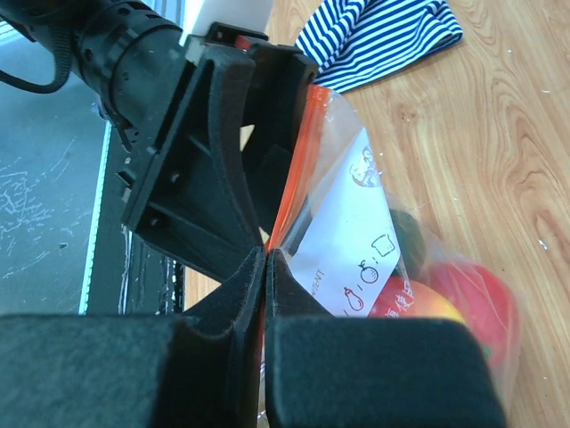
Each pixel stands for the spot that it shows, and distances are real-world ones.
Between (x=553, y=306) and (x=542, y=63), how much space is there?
255 millimetres

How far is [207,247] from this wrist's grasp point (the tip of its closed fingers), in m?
0.039

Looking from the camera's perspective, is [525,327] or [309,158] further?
[525,327]

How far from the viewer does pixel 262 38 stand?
0.172m

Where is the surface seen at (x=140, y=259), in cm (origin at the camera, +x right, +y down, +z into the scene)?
(-17.1, 5.7, 41.6)

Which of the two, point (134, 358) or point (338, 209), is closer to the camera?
point (134, 358)

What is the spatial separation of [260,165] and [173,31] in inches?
3.37

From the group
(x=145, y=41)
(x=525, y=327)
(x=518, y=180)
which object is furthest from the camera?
(x=518, y=180)

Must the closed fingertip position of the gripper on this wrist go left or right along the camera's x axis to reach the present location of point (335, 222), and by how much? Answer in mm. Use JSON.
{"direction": "right", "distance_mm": 33}

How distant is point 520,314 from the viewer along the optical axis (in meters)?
0.286

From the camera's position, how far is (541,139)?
1.101 feet

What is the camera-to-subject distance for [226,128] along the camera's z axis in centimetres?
13.9

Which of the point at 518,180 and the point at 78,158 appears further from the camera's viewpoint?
the point at 78,158

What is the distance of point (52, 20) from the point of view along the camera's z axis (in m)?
0.158

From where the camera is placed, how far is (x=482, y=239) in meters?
0.317

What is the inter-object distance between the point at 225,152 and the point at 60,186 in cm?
46.9

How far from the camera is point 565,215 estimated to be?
0.305 metres

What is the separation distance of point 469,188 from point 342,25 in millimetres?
237

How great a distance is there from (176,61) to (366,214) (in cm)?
11.5

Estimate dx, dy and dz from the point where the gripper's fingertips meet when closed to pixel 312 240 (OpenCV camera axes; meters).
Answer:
(0.021, -0.005, 0.025)

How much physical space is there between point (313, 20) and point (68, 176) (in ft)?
1.342

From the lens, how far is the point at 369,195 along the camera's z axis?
0.601 ft

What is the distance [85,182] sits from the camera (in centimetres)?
48.9

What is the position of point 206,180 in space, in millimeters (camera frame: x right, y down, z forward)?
(-35, -14, 159)

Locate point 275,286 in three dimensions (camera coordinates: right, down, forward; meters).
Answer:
(-0.002, 0.021, 0.099)

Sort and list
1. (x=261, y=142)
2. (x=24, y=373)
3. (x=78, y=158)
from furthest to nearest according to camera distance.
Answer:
(x=78, y=158) > (x=261, y=142) > (x=24, y=373)

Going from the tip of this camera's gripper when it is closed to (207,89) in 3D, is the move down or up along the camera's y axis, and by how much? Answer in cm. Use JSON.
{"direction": "up", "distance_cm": 6.7}
